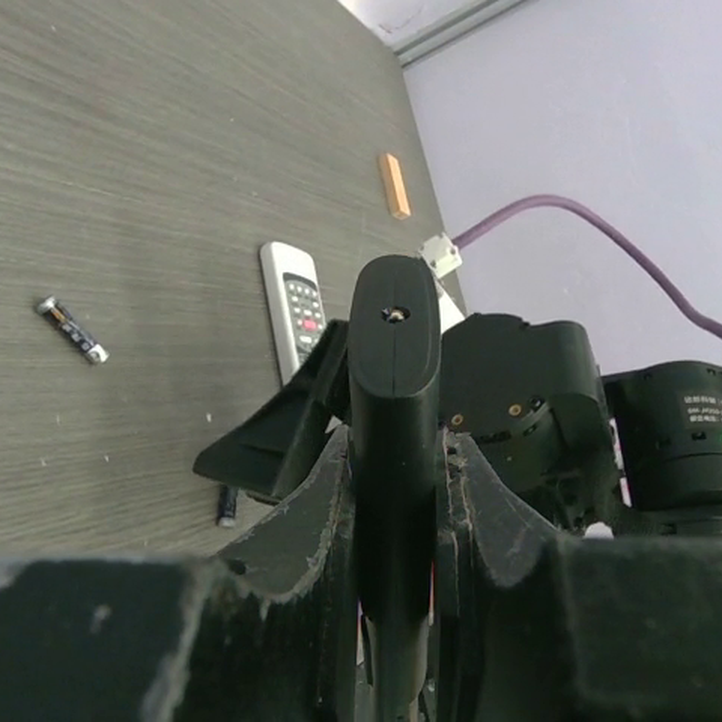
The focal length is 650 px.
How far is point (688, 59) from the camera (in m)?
0.810
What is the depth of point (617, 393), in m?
0.309
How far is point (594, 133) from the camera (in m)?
0.857
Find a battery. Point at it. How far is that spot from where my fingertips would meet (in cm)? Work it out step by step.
Where the fingertips would meet: at (405, 443), depth ≈ 14.9 cm
Battery: at (50, 309), depth ≈ 32.5 cm
Forward = object depth − fingertip depth = 32.5 − 14.9 = 17.6 cm
Right of the fingertips ≈ -18.3 cm
Down from the fingertips ≈ -4.5 cm
Distance = √(forward² + right² + down²) = √(17.6² + (-18.3)² + (-4.5)²) = 25.8 cm
